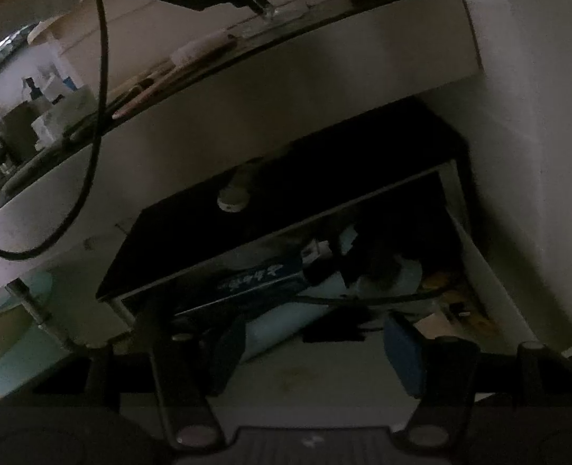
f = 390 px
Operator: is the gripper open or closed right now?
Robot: open, fingers apart
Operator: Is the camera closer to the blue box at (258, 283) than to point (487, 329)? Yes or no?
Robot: No.
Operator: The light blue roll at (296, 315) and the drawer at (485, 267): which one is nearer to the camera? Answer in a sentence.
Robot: It's the drawer.
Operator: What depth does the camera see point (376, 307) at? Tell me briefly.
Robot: Looks like 40 centimetres.
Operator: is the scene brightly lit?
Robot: No, the scene is quite dark.
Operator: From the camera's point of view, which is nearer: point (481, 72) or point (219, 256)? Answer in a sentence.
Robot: I'd say point (481, 72).
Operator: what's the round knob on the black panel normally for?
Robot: It's a handle for pulling the drawer open.
